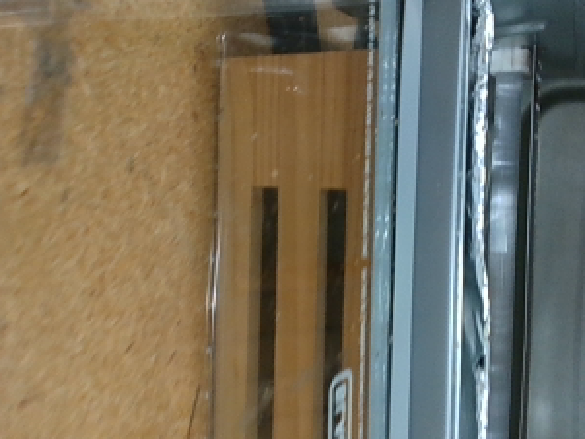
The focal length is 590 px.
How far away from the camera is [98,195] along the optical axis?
15.9cm

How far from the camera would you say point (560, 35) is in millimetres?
240

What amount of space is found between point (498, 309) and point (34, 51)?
0.239m

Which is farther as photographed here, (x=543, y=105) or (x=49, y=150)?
(x=543, y=105)

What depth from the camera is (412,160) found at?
18.0cm

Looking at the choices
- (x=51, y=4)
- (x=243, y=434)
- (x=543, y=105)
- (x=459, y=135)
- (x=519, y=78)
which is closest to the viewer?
(x=51, y=4)

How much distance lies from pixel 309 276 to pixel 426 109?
2.55 inches

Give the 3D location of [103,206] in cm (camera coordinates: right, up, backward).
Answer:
(-5.0, 0.3, -16.1)

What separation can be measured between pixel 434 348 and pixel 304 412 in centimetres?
4.8

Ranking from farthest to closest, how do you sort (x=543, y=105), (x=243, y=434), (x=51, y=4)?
1. (x=543, y=105)
2. (x=243, y=434)
3. (x=51, y=4)

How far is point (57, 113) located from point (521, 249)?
9.07 inches

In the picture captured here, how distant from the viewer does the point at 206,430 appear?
0.688 feet

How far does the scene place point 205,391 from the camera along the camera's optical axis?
8.18 inches

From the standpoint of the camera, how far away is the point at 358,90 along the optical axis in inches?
7.30

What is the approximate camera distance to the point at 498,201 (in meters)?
0.285

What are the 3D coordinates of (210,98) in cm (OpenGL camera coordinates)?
(-2.7, 4.1, -20.1)

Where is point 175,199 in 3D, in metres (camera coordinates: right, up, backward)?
(-0.037, 0.006, -0.188)

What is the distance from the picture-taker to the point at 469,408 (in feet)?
0.633

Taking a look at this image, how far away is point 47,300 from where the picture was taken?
0.147 metres

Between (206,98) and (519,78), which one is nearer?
(206,98)

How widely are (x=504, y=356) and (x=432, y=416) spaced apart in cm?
13.2

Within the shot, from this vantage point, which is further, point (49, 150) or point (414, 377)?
point (414, 377)

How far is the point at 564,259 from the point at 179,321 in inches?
11.31
